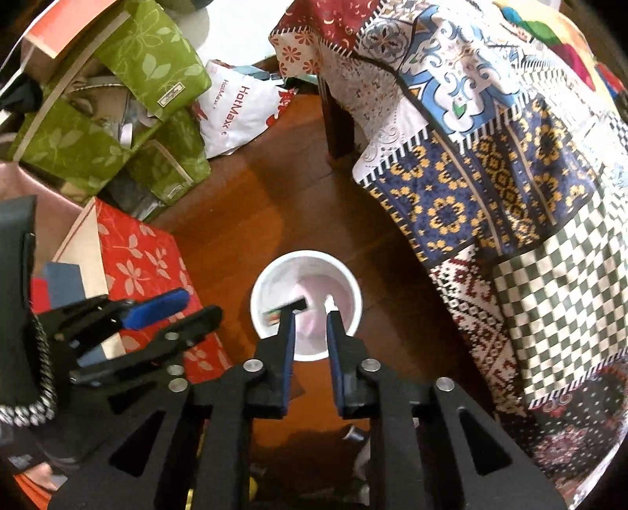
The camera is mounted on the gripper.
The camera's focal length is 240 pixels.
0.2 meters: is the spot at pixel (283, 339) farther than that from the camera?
No.
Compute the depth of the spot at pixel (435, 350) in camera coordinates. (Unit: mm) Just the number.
509
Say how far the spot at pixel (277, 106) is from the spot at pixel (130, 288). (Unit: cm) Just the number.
68
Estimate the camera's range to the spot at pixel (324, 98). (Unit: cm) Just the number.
43
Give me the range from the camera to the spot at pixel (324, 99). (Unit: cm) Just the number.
43
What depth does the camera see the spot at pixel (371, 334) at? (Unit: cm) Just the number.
55
